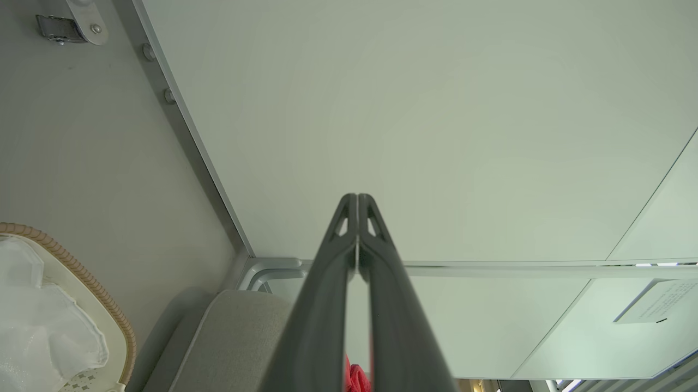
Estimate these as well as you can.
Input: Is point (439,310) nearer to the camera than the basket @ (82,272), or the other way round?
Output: basket @ (82,272)
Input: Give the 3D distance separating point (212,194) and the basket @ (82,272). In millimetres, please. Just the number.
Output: 523
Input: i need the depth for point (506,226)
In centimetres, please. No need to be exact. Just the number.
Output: 73
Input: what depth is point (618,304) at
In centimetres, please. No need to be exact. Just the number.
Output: 88
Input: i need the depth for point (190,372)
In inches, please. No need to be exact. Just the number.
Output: 20
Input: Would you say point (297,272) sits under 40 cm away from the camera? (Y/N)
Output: N
